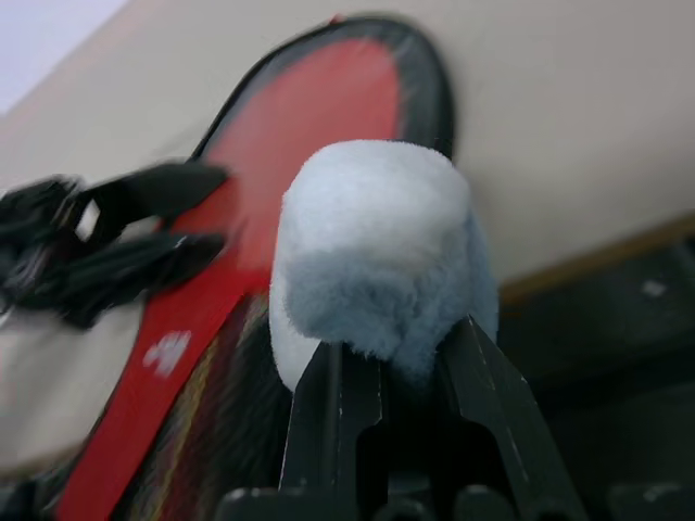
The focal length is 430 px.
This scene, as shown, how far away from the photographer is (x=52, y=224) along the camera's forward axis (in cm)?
19.3

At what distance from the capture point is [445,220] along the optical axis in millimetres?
72

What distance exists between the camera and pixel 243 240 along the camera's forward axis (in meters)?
0.196

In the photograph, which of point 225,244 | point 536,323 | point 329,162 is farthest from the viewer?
point 225,244

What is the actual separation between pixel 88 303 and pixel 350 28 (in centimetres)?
19.9

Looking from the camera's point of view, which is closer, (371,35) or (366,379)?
(366,379)

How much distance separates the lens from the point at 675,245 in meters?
0.124

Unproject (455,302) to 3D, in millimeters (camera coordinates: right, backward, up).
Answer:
(19, -71, -7)

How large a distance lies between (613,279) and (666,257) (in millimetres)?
15

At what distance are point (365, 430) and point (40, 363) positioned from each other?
0.315 metres

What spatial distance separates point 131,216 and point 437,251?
21.5 centimetres

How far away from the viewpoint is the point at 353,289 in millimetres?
65

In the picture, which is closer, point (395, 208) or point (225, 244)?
point (395, 208)

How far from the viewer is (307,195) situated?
0.078 metres

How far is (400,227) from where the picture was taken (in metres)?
0.068

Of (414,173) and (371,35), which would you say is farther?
(371,35)

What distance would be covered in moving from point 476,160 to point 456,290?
11.4 centimetres

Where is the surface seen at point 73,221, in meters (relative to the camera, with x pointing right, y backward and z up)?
(-0.128, -0.203, 0.018)

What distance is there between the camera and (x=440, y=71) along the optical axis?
0.618ft

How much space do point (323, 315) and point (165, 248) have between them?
14.3 centimetres

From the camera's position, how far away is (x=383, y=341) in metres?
0.067

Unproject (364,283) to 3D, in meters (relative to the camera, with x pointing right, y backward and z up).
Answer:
(0.003, -0.065, -0.004)

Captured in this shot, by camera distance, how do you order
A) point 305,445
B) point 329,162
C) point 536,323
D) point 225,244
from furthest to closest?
1. point 225,244
2. point 536,323
3. point 329,162
4. point 305,445
